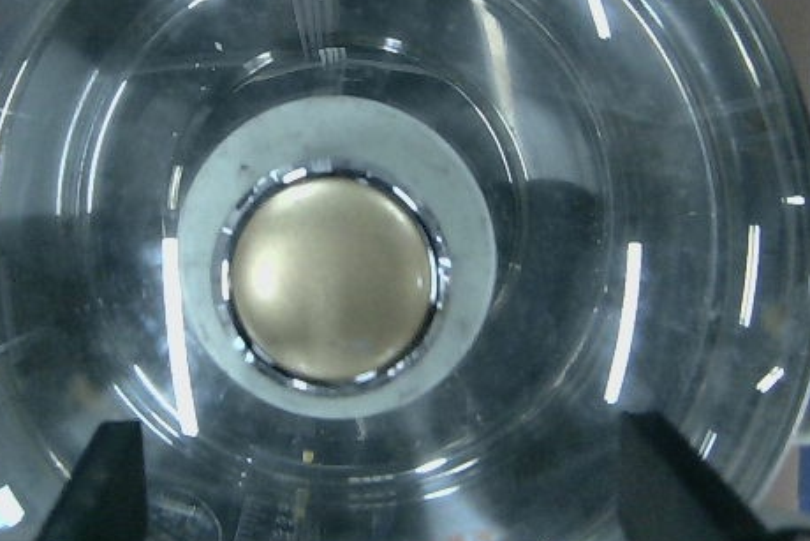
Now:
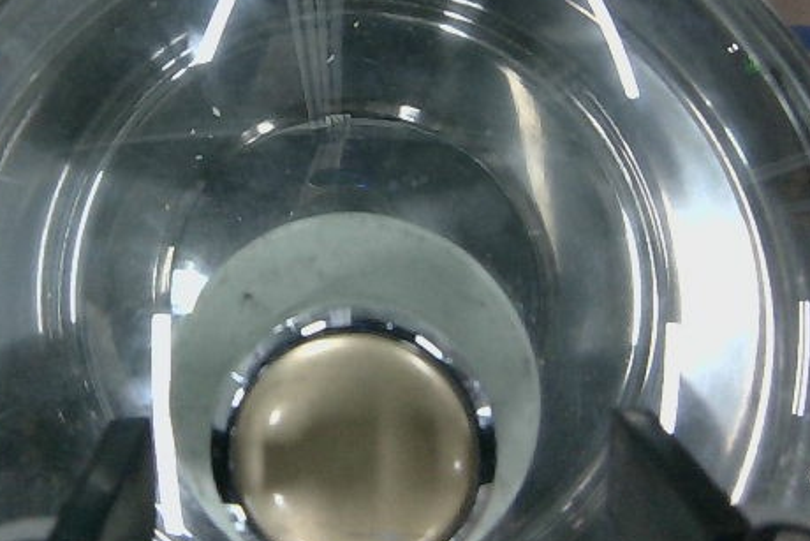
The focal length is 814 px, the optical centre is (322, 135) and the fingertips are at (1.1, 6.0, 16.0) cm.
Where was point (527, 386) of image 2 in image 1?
[483, 241]
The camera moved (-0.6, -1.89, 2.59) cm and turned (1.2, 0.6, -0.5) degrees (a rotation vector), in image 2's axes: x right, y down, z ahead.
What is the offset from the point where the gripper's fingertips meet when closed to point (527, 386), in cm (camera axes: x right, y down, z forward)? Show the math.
Same point in image 1: (483, 241)
Lens distortion: small
With the camera's turn undone = (483, 241) rotated by (-1.2, -0.6, 0.5) degrees = (474, 260)
Parallax in y = 260 - 386 = -126 px
Pixels from centre = 260 - 135 = 125 px
Depth = (focal length × move down - pixels from centre × move ahead) / parallax = (814 × (-1.89) - 125 × 2.59) / (-126) = (-1538.46 - 323.75) / (-126) = -1862.21 / (-126) = 14.8 cm
Right of the camera = (x - centre x) × depth / focal length = (527 - 322) × 14.8 / 814 = 3.7 cm
Down from the camera = (y - centre y) × depth / focal length = (386 - 135) × 14.8 / 814 = 4.6 cm
From the fingertips = (right, down, depth) - fingertips = (3.7, 4.6, 14.8) - (1.1, 6.0, 16.0) = (2.6, -1.4, -1.2) cm
Between the fingers? maybe
